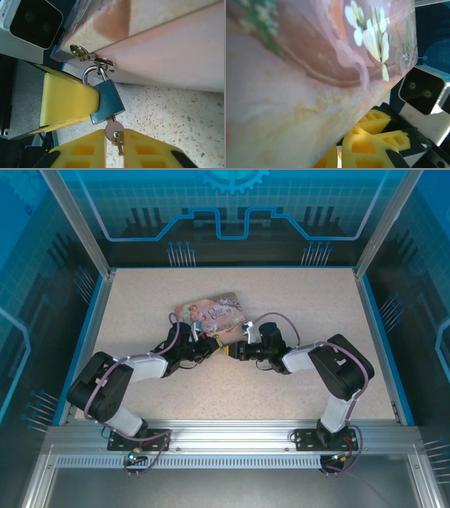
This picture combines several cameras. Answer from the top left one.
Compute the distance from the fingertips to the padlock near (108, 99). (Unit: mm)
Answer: ~25 mm.
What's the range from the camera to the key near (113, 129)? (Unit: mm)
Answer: ~91 mm.
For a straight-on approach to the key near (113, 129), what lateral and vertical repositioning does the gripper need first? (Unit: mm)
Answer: Left: 0 mm / up: 6 mm.
